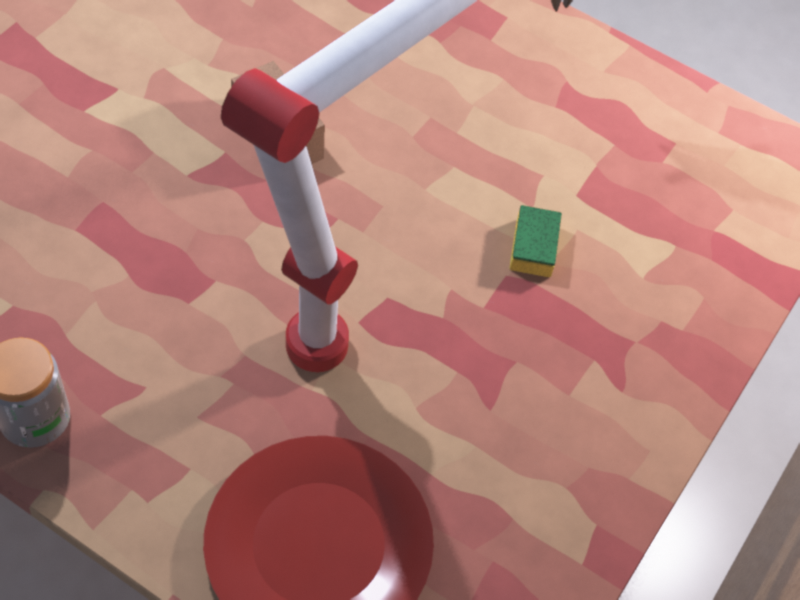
What's the as-the-crow-flies distance from the jar seen at (31, 394) to the sponge seen at (535, 241), in meters? Answer: The distance of the jar seen at (31, 394) from the sponge seen at (535, 241) is about 0.67 m.
Depth comparison between the point at (238, 121) and the plate seen at (318, 526): which is farther? Answer: In terms of distance to the camera, between the point at (238, 121) and the plate seen at (318, 526) the larger belongs to the plate seen at (318, 526).
Ranking the jar seen at (31, 394) and the sponge seen at (535, 241) by distance from the camera, which comes out farther? Answer: Of the jar seen at (31, 394) and the sponge seen at (535, 241), the one with the larger depth is the sponge.
Estimate the true distance between the point at (600, 54) and the plate seen at (318, 526). Report lengths in meters. Answer: The actual distance between the point at (600, 54) and the plate seen at (318, 526) is close to 0.87 m.
